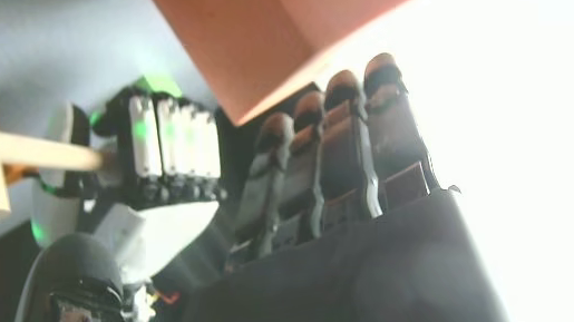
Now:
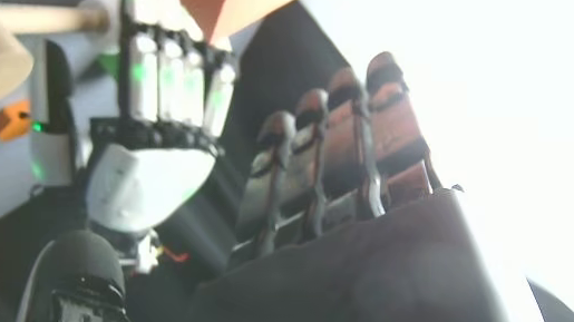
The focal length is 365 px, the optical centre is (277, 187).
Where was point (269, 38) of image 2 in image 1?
hidden
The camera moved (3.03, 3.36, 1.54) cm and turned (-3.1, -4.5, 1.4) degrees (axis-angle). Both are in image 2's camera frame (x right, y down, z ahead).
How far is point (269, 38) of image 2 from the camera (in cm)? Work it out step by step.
Same point in image 1: hidden, so can't triangulate
Depth ~ 72.4 cm
